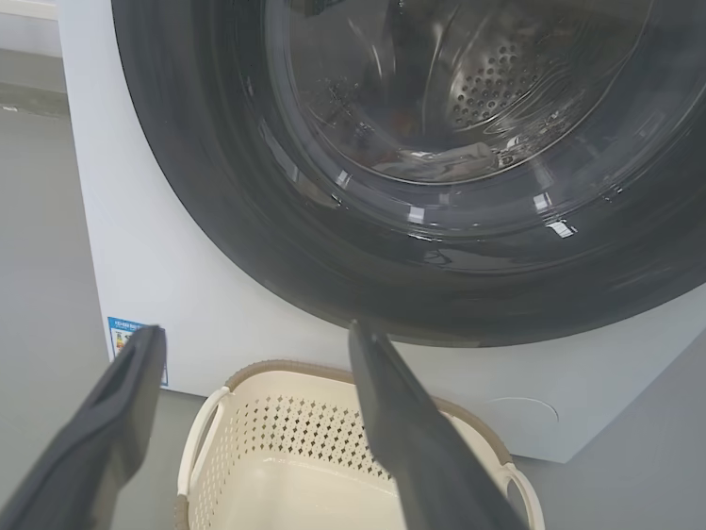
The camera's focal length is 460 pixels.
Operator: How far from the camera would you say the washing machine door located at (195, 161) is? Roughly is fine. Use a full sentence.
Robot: From where the picture was taken, the washing machine door located at (195, 161) is about 32 cm away.
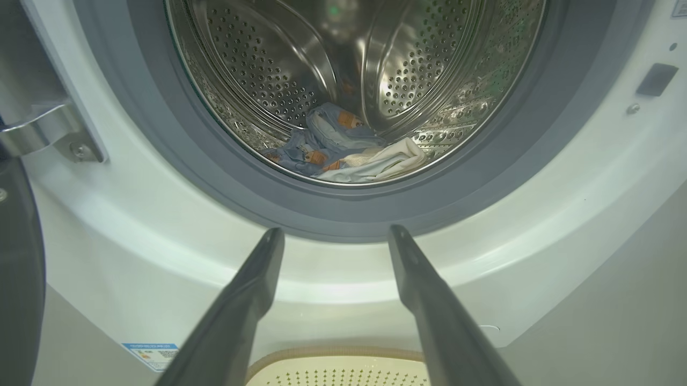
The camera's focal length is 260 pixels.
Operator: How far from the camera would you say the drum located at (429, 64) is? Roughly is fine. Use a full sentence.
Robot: From where the picture was taken, the drum located at (429, 64) is about 46 cm away.
